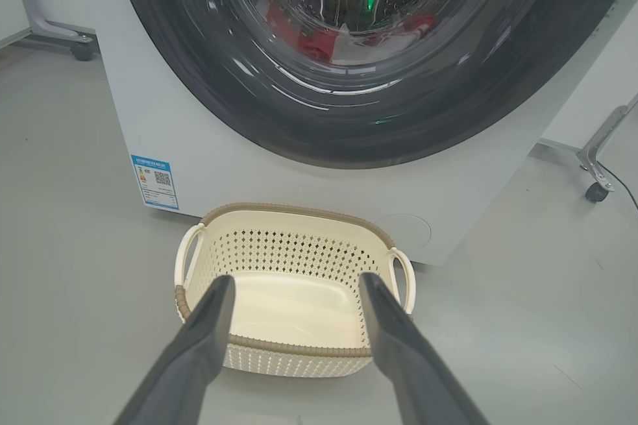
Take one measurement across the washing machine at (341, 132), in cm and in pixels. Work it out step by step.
True size ≈ 55.3 cm
Endpoints: (122, 132), (542, 132)
Size in the image = 542 - 122 = 420 px
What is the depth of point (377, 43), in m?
0.376
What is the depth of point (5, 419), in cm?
35.2
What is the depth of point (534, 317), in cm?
56.5
